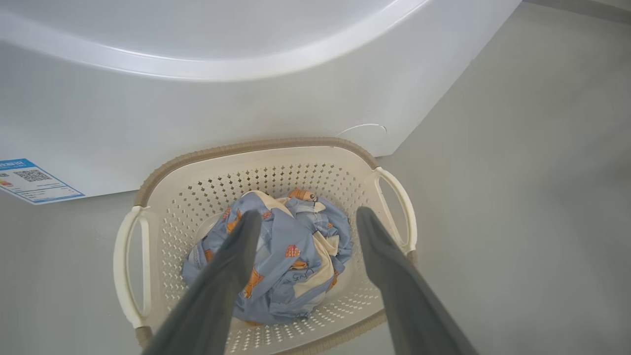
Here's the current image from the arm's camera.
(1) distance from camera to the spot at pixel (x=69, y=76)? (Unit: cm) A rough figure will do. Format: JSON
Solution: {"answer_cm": 18}
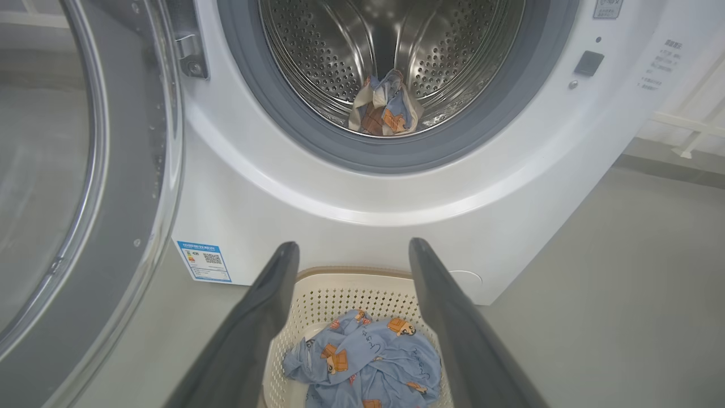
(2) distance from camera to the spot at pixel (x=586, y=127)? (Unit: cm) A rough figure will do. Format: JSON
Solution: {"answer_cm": 30}
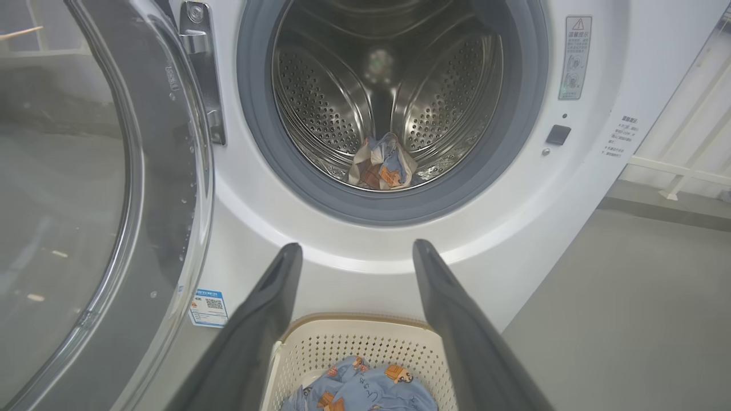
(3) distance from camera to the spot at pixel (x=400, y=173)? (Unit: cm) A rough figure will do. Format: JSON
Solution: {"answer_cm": 48}
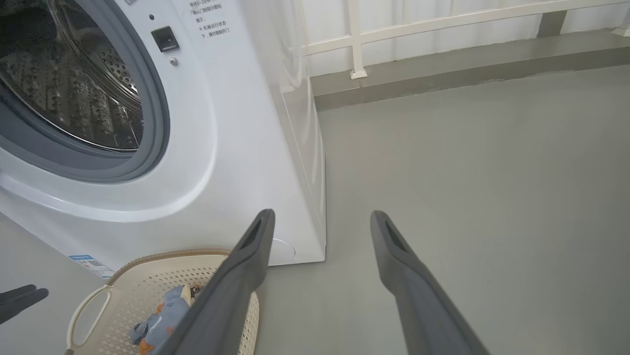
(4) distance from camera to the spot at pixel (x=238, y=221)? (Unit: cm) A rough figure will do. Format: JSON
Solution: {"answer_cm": 41}
